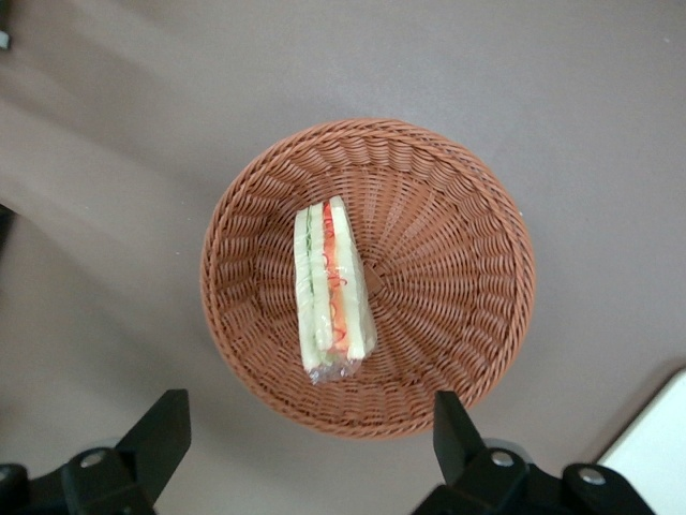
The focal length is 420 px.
Prompt: I'm trying to tell which is farther from the camera, pixel (x=394, y=149) or pixel (x=179, y=408).
Response: pixel (x=394, y=149)

Prompt: When you look at this picture and think about how far things are from the camera, which would you say is nearer, pixel (x=100, y=429) or pixel (x=601, y=264)?
Response: pixel (x=601, y=264)

Prompt: Between pixel (x=179, y=408) and pixel (x=100, y=429), how far is it?
Response: roughly 0.442 m

Prompt: What distance is pixel (x=299, y=118) from the camera at?
Response: roughly 0.390 m

Prompt: Tell me the distance from the viewpoint to pixel (x=292, y=393).
Response: roughly 0.410 m

Prompt: i need the depth for pixel (x=297, y=39)
Response: roughly 0.375 m

